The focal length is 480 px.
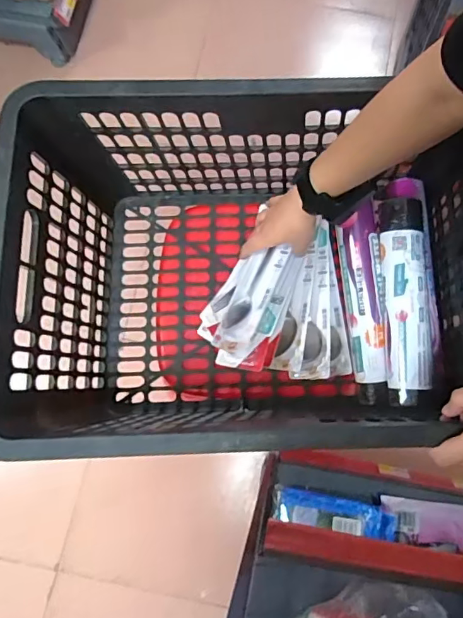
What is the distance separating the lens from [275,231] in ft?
1.833

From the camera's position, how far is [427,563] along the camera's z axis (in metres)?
0.571

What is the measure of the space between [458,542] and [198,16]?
1.543m

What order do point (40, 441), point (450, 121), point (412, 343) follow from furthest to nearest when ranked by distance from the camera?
1. point (412, 343)
2. point (40, 441)
3. point (450, 121)

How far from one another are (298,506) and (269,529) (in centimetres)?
32.1

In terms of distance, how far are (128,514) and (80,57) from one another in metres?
1.167

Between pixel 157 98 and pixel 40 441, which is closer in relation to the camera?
pixel 40 441

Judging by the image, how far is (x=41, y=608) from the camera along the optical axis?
3.751 ft

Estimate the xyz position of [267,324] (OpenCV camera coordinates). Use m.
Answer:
(0.049, 0.017, 0.612)

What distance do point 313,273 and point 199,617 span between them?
85.4cm

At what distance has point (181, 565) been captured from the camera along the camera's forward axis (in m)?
1.144

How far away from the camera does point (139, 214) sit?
0.718m

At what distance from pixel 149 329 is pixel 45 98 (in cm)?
31.6

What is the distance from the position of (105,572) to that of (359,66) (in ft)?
4.843

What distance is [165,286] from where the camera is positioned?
69.6 centimetres

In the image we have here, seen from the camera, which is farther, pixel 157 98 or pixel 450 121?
pixel 157 98

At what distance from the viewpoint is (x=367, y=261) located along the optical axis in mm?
592

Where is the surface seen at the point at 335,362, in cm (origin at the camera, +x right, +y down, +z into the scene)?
(14.4, 7.0, 64.7)

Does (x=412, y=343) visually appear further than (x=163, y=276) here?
No

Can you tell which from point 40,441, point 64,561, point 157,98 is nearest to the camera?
point 40,441

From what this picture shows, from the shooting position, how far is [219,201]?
709 millimetres

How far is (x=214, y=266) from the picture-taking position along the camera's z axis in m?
0.698

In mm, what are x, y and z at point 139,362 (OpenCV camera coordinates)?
(-120, 68, 686)
